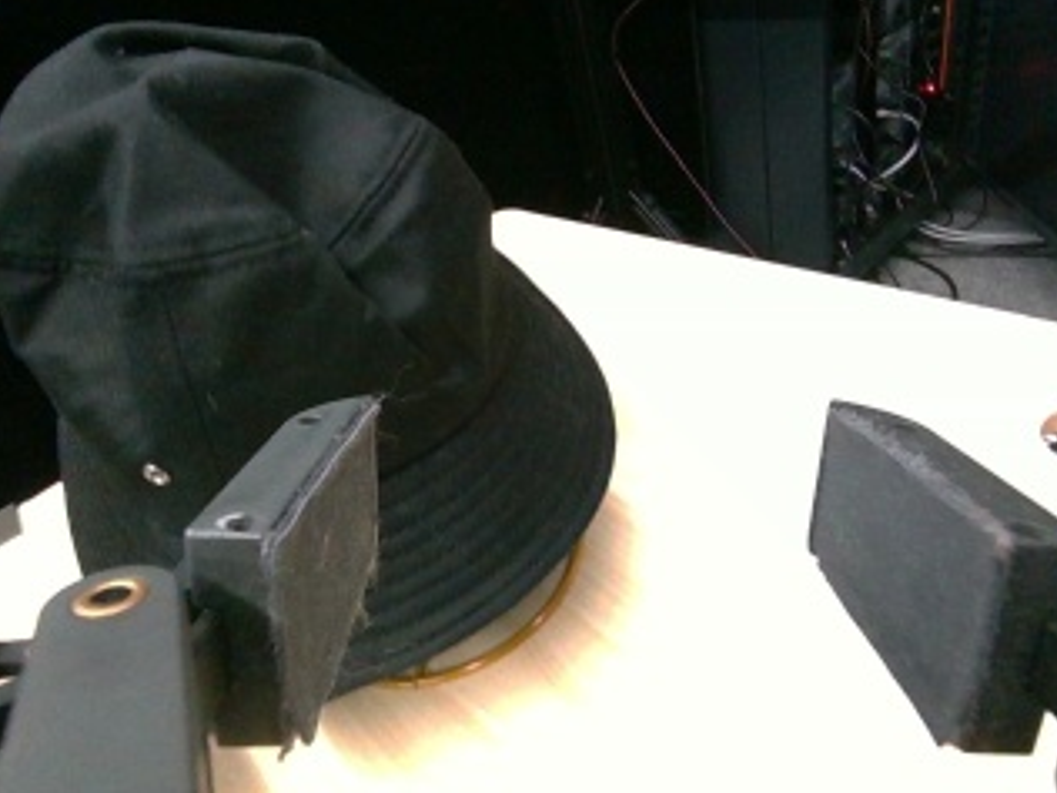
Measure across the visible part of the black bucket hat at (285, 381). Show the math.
Real size ~ 23.4 cm
Opposite edges: (67, 45), (453, 640)
Size in the image = sqrt((453 - 67)**2 + (640 - 45)**2) = 709 px
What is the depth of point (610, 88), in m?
1.481
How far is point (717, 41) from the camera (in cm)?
134.0
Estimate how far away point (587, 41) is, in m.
1.408
